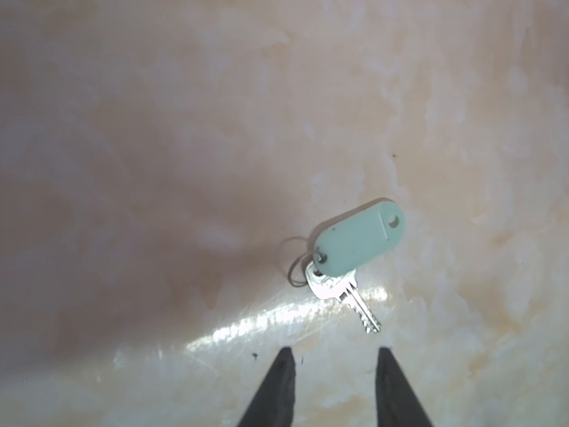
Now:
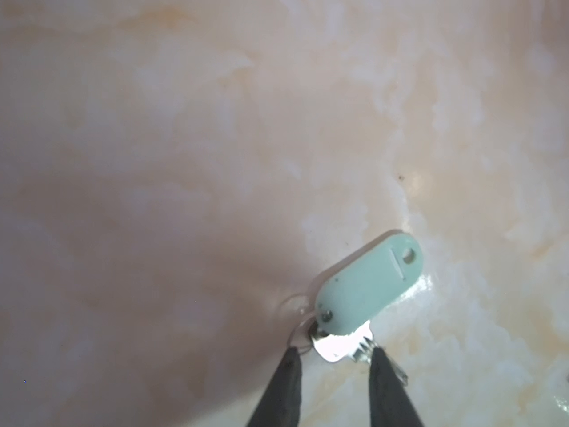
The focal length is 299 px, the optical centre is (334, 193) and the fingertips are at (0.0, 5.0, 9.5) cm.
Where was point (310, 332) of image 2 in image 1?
[306, 270]
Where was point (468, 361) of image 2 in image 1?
[432, 322]
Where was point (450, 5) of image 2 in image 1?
[449, 22]
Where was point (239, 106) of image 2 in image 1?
[274, 73]
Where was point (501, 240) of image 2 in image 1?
[469, 224]
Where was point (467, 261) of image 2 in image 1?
[440, 236]
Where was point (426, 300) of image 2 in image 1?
[403, 263]
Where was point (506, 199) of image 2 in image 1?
[477, 190]
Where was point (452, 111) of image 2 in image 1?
[442, 108]
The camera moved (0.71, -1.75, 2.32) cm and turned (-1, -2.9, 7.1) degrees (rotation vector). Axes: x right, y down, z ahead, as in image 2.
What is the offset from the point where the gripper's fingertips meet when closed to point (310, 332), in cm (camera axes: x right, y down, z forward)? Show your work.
Match in image 1: (306, 270)
Lens distortion: small
Corrected for the turn = (306, 270) rotated by (1, 2.9, -7.1) degrees = (331, 266)
Disparity in y = 266 - 332 = -66 px
Pixels from centre = 266 - 193 = 73 px
Depth = (focal length × move down - pixels from centre × move ahead) / disparity = (299 × (-1.75) - 73 × 2.32) / (-66) = (-523.25 - 169.36) / (-66) = -692.61 / (-66) = 10.5 cm
Right of the camera ≈ -0.8 cm
Down from the camera ≈ 4.6 cm
From the fingertips = (right, down, depth) - fingertips = (-0.8, 4.6, 10.5) - (0.0, 5.0, 9.5) = (-0.8, -0.4, 1.0) cm
Between the fingers? maybe
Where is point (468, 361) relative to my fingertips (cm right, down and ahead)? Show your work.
Match in image 1: (432, 322)
Lens distortion: small
Corrected for the turn = (432, 322) rotated by (1, 2.9, -7.1) degrees = (463, 304)
Disparity in y = 304 - 361 = -57 px
Pixels from centre = 304 - 193 = 111 px
Depth = (focal length × move down - pixels from centre × move ahead) / disparity = (299 × (-1.75) - 111 × 2.32) / (-57) = (-523.25 - 257.52) / (-57) = -780.77 / (-57) = 13.7 cm
Right of the camera ≈ 6.1 cm
Down from the camera ≈ 7.2 cm
From the fingertips = (right, down, depth) - fingertips = (6.1, 7.2, 13.7) - (0.0, 5.0, 9.5) = (6.1, 2.2, 4.2) cm
Between the fingers? no
